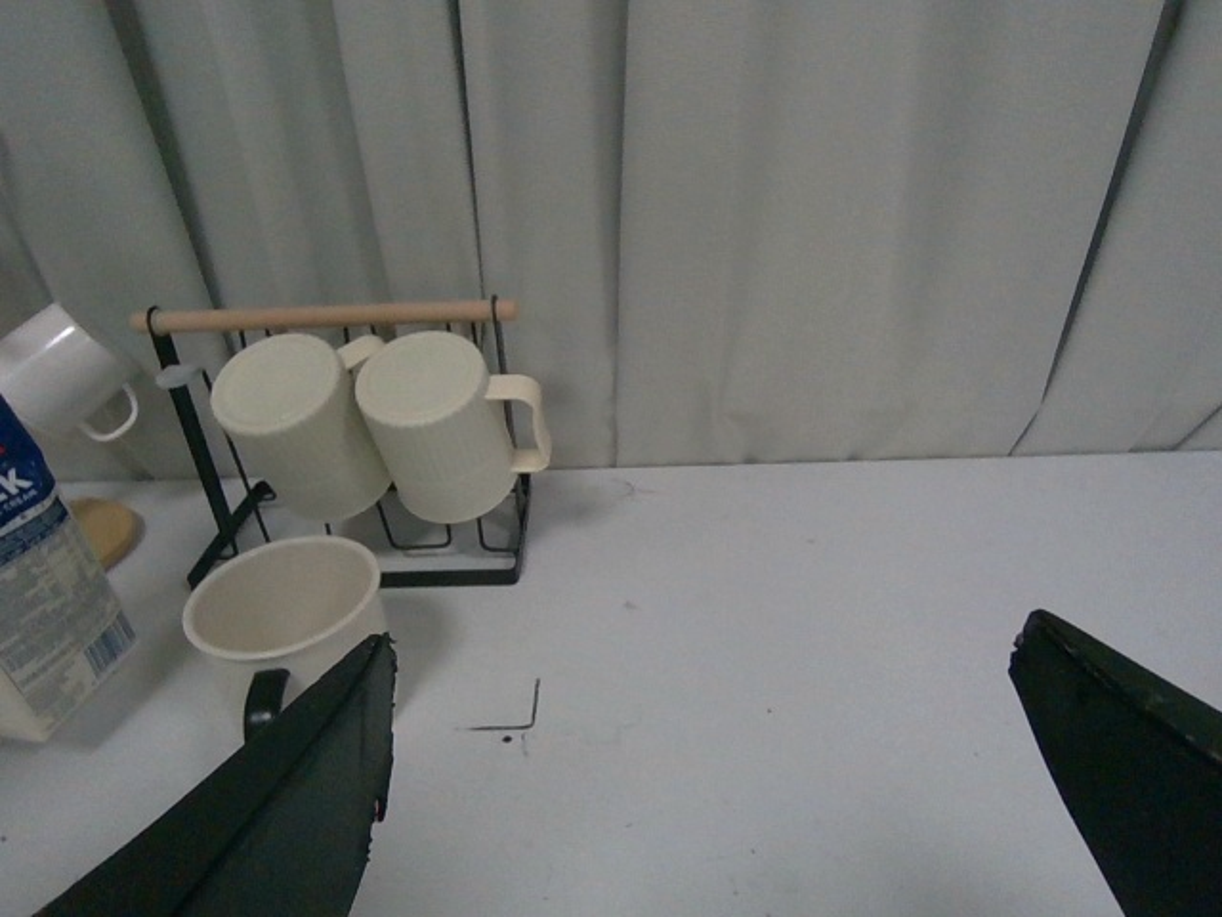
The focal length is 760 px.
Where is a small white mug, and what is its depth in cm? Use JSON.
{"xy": [281, 396], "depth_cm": 42.1}
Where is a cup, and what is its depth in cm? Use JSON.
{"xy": [430, 400], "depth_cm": 41.8}
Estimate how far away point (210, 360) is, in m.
0.527
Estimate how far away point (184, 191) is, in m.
0.502
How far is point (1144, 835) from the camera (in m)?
0.080
